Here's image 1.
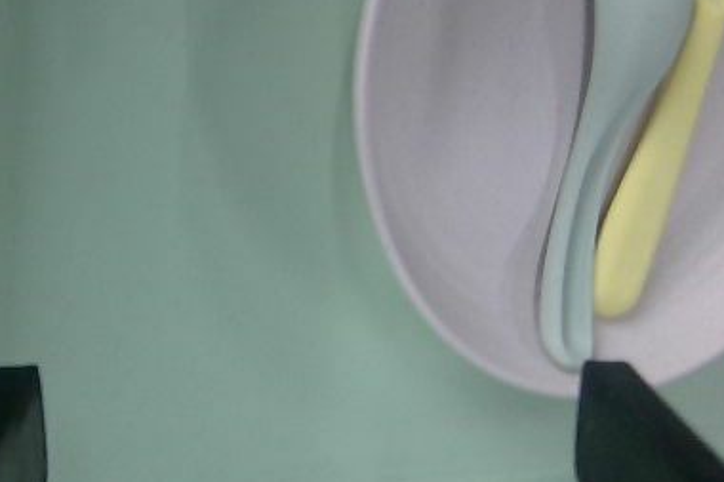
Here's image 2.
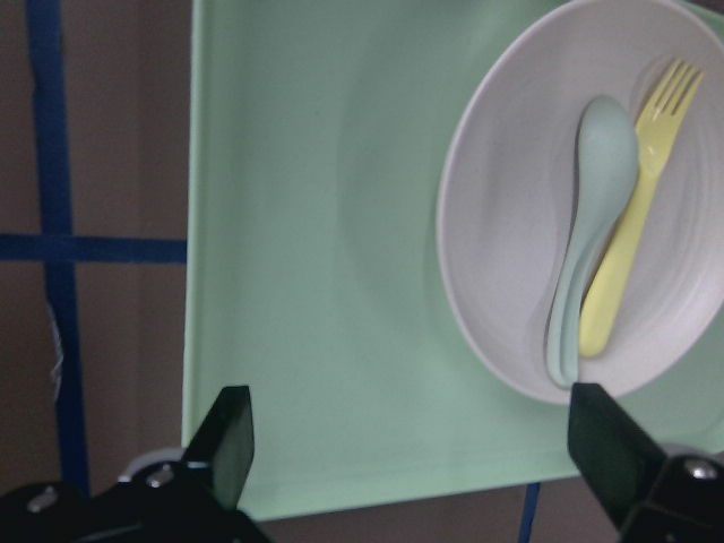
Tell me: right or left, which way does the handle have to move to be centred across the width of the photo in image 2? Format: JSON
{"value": "left"}
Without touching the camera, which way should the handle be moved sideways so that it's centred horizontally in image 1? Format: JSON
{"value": "left"}
